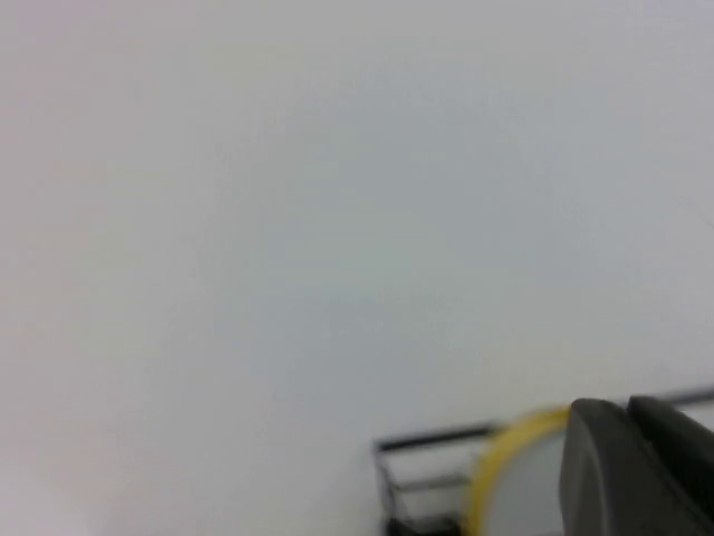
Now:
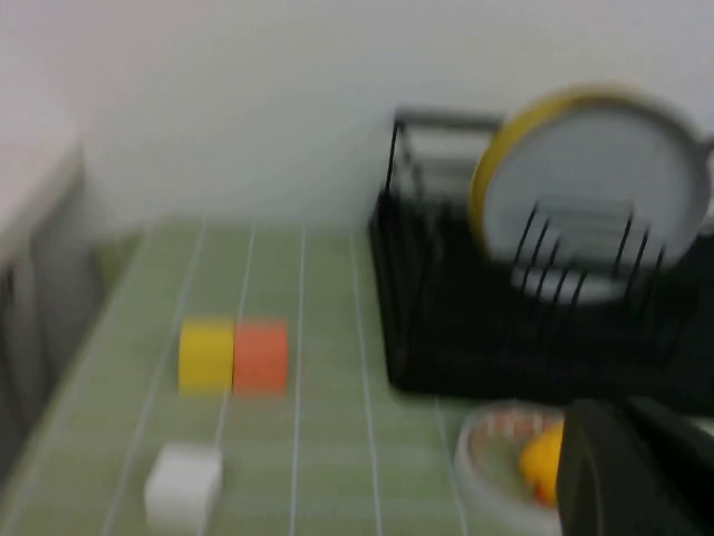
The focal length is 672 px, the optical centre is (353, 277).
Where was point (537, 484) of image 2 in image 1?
out of view
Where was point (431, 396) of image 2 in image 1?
out of view
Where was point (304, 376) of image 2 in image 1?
out of view
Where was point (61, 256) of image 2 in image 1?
out of view
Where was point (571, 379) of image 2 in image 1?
out of view
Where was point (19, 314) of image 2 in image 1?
out of view
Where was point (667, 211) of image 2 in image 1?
hidden
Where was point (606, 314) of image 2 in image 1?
out of view
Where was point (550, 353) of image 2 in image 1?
out of view
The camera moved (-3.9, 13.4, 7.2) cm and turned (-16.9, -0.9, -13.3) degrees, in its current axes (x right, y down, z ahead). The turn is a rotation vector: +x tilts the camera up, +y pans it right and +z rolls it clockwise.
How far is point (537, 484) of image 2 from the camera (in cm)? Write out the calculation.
Match in image 1: out of view, so can't triangulate
Depth by eye ~ 42.6 cm
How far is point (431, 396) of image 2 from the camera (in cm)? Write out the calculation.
Match in image 1: out of view, so can't triangulate
Depth by eye ~ 50.9 cm
